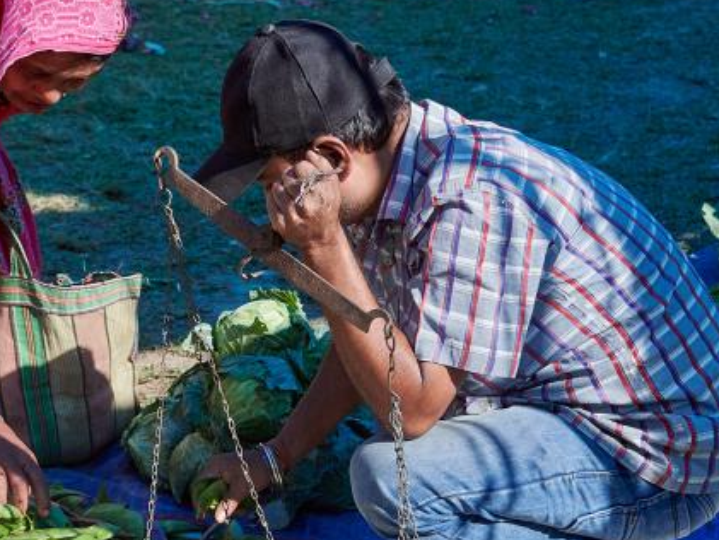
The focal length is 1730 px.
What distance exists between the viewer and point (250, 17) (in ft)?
24.5

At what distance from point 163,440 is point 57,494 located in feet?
0.96

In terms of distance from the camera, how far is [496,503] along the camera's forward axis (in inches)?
112

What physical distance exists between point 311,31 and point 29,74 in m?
0.64

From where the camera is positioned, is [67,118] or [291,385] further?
[67,118]

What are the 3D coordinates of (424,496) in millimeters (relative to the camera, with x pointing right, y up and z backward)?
(104, -367, -2812)

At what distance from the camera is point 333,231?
2528 millimetres

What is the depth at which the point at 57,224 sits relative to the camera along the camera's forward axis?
16.8 ft

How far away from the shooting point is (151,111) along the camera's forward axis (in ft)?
20.3

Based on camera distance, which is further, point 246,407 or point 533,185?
point 246,407

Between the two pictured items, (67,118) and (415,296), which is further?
(67,118)

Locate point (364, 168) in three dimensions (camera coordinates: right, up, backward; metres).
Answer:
(0.01, 0.16, -2.67)

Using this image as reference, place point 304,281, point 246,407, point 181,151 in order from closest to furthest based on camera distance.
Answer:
1. point 304,281
2. point 246,407
3. point 181,151

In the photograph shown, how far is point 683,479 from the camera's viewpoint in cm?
288

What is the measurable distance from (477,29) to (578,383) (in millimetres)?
4548

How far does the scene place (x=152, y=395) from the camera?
160 inches

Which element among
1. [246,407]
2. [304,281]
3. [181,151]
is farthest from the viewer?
[181,151]

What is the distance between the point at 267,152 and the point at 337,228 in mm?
171

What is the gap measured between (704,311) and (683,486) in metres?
0.29

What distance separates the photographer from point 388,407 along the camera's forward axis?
2653 mm

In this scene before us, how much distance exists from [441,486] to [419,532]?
0.30 feet

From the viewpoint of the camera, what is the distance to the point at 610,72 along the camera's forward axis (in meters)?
6.63

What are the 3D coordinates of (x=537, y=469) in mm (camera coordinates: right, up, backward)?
(288, -324, -2839)
